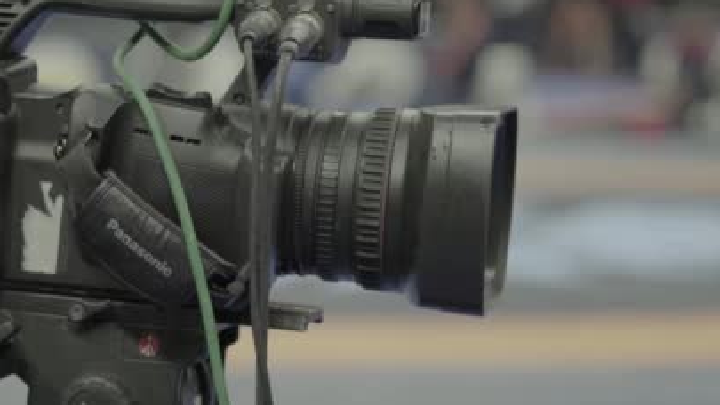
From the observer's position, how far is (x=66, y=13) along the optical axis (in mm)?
2386

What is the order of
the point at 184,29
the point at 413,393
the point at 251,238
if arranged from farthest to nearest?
the point at 184,29
the point at 413,393
the point at 251,238

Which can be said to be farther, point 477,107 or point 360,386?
point 360,386

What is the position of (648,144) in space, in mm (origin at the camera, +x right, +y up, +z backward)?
(1569, 315, -13849)

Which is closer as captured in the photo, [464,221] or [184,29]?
[464,221]

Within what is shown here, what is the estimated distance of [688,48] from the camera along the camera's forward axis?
51.2ft

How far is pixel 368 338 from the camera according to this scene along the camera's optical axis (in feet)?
20.0

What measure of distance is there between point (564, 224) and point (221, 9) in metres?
6.74

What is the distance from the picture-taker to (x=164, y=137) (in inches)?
87.4

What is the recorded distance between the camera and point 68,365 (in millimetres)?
2316

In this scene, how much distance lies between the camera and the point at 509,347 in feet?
19.6

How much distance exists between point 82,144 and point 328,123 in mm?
231

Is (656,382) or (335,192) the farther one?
(656,382)

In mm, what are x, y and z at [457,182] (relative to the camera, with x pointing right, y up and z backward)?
(85, 18, -2202)

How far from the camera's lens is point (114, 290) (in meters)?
2.30

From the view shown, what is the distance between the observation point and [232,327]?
2.37 meters

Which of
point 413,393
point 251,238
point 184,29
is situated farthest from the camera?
point 184,29

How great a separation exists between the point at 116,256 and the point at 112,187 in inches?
2.4

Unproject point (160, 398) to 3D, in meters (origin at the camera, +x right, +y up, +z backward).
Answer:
(-0.18, -0.18, -2.29)

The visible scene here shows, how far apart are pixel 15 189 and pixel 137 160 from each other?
0.42 feet

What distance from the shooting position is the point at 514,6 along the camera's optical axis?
54.2ft

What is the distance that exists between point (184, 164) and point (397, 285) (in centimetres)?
23

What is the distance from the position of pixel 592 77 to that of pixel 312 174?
1513 centimetres
